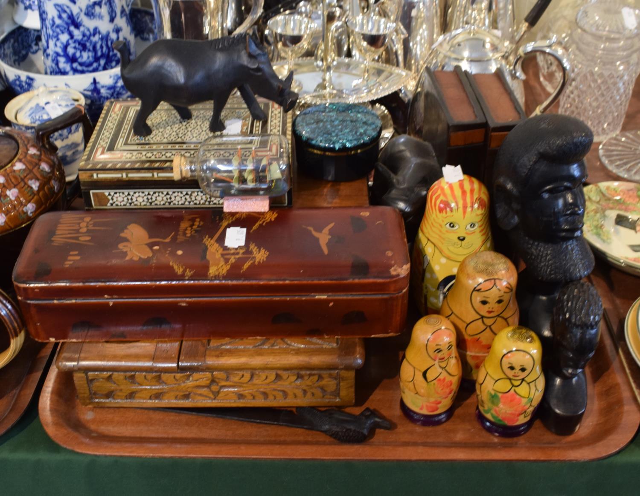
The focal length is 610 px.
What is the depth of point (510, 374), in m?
0.58
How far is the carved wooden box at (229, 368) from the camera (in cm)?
64.3
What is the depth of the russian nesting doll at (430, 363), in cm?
59.2
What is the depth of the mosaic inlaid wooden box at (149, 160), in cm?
69.8
